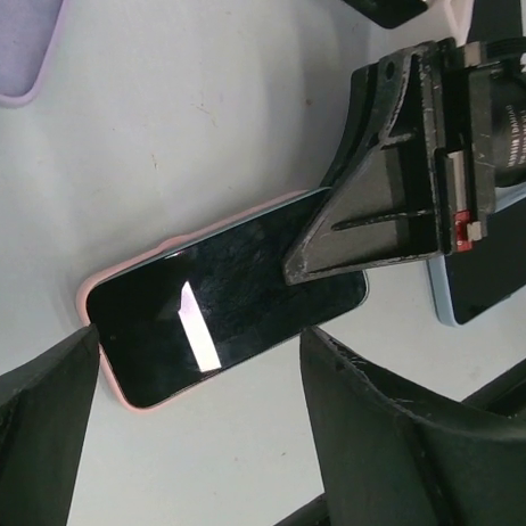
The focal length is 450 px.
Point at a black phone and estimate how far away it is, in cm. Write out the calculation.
Position in the image: (207, 304)
Edge pixels: (198, 239), (251, 357)
Size in pixels = √((251 - 198)² + (357 - 239)²) = 129 px
True size ≈ 7.2 cm
Distance = focal length · true size / size in pixels = 450 · 7.2 / 129 = 25.1 cm
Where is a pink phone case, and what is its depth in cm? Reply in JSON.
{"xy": [178, 241], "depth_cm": 23.2}
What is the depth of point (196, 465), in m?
0.251
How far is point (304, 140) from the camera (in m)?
0.262
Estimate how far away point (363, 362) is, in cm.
10.8
